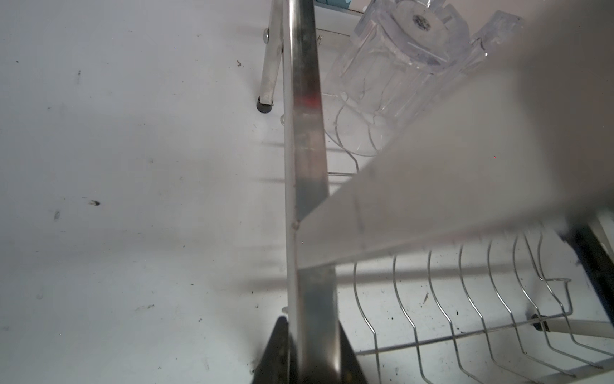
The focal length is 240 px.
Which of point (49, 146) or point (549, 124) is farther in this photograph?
point (49, 146)

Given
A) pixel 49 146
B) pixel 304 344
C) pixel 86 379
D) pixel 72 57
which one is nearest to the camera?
pixel 304 344

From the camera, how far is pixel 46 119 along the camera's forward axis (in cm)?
19.7

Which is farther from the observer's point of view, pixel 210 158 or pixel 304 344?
pixel 210 158

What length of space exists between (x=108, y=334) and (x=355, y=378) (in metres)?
0.193

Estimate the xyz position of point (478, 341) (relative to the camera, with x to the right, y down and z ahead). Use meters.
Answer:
(0.174, 0.142, 0.250)

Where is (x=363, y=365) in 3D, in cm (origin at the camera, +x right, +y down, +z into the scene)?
(5.0, 14.2, 21.7)

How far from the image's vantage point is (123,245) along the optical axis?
0.189 m

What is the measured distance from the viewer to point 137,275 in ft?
0.612

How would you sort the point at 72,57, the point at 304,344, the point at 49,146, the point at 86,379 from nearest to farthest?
the point at 304,344
the point at 86,379
the point at 49,146
the point at 72,57

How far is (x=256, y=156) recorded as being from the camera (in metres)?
0.240

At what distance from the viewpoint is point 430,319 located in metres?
0.242

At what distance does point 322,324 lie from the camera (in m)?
0.069

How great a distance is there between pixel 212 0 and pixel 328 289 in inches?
13.22

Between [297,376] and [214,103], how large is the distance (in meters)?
0.238

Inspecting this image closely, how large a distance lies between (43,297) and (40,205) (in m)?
0.063

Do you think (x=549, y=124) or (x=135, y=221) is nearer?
(x=549, y=124)

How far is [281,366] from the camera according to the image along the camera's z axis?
0.069 m

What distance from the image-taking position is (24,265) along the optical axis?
6.66 inches

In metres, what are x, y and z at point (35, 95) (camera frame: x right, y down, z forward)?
(-0.228, -0.075, 0.199)

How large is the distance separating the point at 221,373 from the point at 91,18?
1.067 ft

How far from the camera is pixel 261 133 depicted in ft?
0.814

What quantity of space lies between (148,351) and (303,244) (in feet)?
0.585
